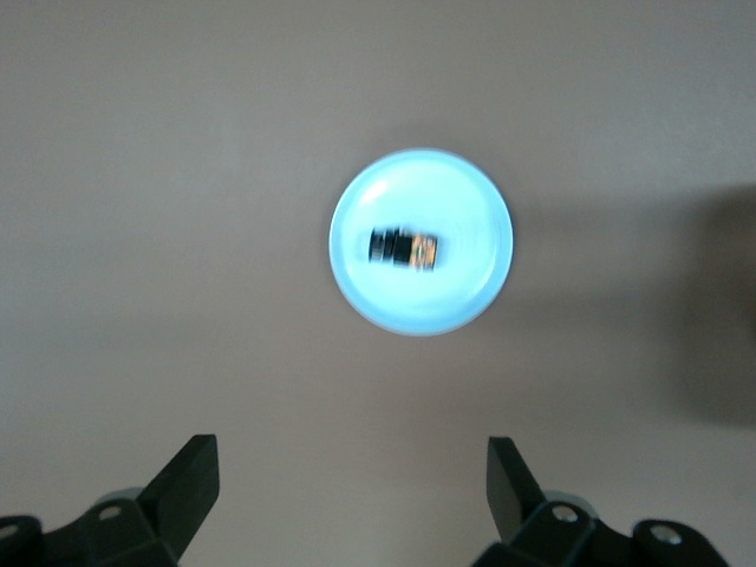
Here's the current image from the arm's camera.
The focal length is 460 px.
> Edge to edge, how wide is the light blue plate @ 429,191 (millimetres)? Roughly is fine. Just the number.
184
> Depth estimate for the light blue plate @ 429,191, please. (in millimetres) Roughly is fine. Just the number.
462
